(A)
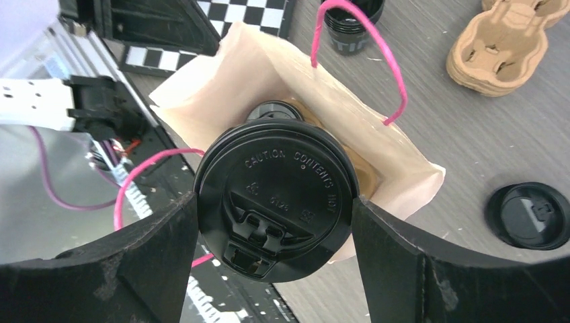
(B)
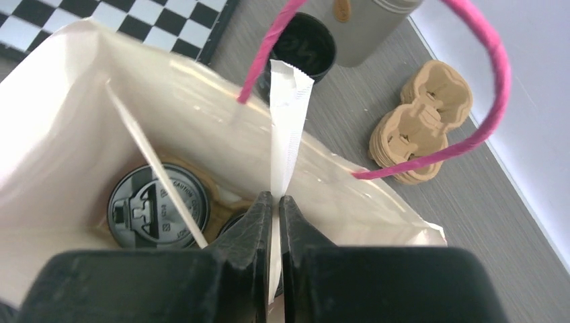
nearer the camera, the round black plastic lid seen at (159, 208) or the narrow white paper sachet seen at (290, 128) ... the narrow white paper sachet
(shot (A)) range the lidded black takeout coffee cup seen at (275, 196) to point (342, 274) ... 37.8 centimetres
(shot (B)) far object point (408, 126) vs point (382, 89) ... point (382, 89)
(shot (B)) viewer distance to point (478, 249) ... 50.9 centimetres
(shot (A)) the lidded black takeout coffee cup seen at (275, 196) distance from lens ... 14.2 centimetres
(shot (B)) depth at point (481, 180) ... 54.8 centimetres
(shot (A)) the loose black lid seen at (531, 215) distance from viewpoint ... 40.3 centimetres
